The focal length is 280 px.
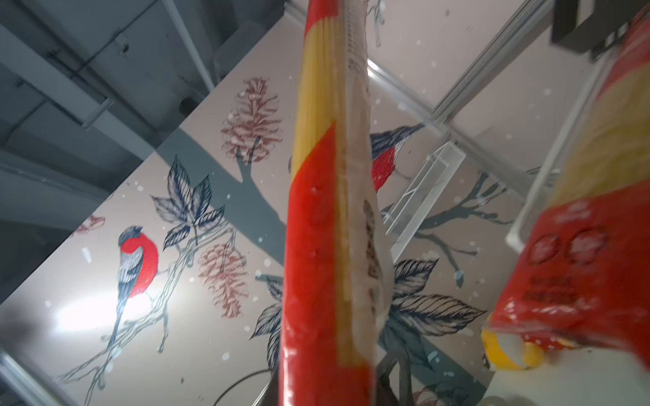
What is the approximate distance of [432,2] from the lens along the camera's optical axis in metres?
0.577

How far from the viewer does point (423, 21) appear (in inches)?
24.32

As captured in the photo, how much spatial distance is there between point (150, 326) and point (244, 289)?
21.5 centimetres

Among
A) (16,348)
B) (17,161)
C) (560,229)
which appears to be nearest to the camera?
(560,229)

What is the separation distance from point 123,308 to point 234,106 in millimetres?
527

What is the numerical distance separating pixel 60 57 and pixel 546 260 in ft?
10.487

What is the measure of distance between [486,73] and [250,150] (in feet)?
1.851

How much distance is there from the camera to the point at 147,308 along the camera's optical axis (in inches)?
25.33

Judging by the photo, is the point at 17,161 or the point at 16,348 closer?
the point at 16,348

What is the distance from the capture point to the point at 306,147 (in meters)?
0.077

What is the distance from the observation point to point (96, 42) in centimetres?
233.1

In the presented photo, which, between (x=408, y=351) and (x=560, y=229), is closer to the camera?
(x=560, y=229)

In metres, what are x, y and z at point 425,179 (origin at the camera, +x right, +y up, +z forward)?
(0.244, 0.054, 0.687)

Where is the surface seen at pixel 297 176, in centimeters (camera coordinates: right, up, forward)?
(-0.7, 0.7, 7.4)

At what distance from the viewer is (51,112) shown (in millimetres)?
2332

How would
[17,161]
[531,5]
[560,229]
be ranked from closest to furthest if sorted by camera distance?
1. [560,229]
2. [531,5]
3. [17,161]

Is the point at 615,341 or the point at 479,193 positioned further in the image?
the point at 479,193

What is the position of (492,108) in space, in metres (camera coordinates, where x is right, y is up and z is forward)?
(0.400, 0.213, 0.672)

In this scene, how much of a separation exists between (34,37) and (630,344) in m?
3.132

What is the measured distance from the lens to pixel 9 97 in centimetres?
206.0

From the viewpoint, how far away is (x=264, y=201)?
2.364 feet

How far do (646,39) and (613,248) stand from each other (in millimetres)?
178

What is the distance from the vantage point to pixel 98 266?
25.56 inches
